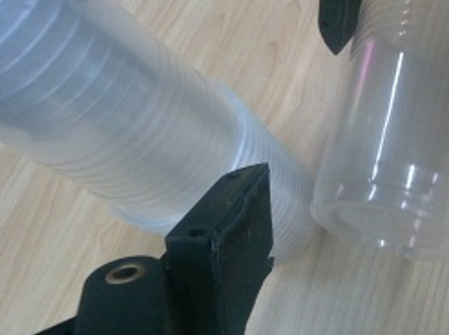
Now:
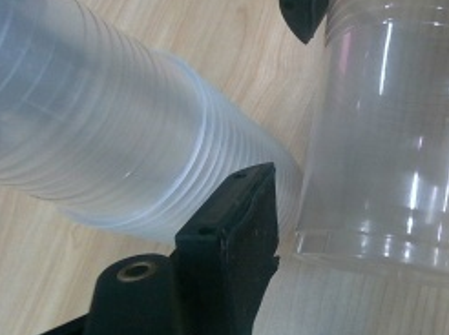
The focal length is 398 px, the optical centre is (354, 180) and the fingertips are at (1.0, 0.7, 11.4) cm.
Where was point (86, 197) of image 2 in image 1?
[136, 198]
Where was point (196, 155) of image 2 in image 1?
[234, 166]
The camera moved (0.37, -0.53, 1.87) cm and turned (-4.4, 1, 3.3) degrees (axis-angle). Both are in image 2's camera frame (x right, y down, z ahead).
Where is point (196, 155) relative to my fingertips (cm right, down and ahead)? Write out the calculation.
Same point in image 1: (234, 166)
Lens distortion: small
Without the rotation = (234, 166) rotated by (4.4, -1, -3.3) degrees = (224, 142)
Parallax in x = 224 - 196 = 28 px
Pixels from centre = 224 - 354 = -130 px
Depth = (focal length * move right - pixels from centre * move ahead) / parallax = (398 * 0.37 - (-130) * 1.87) / 28 = (147.26 - (-243.1)) / 28 = 390.36 / 28 = 13.9 cm
Right of the camera = (x - centre x) * depth / focal length = (196 - 354) * 13.9 / 398 = -5.5 cm
Down from the camera = (y - centre y) * depth / focal length = (155 - 180) * 13.9 / 398 = -0.9 cm
From the fingertips = (right, down, depth) - fingertips = (-5.5, -0.9, 13.9) - (1.0, 0.7, 11.4) = (-6.5, -1.6, 2.5) cm
Would closing now pinch that exact spot? no
